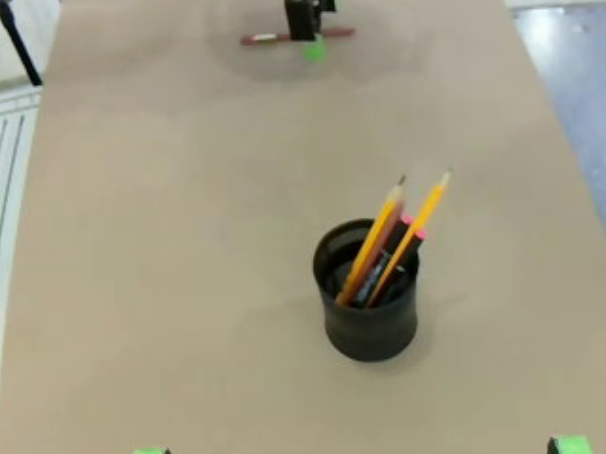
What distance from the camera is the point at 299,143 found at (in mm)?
735

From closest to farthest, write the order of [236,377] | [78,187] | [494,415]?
1. [494,415]
2. [236,377]
3. [78,187]

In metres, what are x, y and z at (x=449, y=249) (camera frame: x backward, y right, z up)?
(-0.638, 0.137, -0.021)

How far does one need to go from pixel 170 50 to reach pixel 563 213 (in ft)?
1.701

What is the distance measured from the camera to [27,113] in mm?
1023

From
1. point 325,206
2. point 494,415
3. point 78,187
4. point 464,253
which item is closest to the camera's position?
point 494,415

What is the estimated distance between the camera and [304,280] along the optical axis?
0.639 metres

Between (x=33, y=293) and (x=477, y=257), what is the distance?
1.453ft

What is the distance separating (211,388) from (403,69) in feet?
1.394

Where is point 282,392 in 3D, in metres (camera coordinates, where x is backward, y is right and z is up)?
(-0.578, -0.019, -0.141)

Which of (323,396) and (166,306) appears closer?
(323,396)

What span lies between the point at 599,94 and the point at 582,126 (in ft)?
0.532

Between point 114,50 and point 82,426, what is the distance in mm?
505

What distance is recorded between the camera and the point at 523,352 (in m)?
0.570

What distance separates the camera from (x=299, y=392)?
0.576 metres

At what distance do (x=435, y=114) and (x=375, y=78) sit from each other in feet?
0.293

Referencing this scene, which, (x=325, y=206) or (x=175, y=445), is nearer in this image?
(x=175, y=445)

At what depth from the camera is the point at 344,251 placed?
22.15 inches

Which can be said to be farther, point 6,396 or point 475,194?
point 475,194

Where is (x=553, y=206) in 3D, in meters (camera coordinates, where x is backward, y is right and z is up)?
(-0.651, 0.247, 0.022)

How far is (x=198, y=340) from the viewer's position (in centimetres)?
61.5

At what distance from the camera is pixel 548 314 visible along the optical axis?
586 millimetres

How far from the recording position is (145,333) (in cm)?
62.7
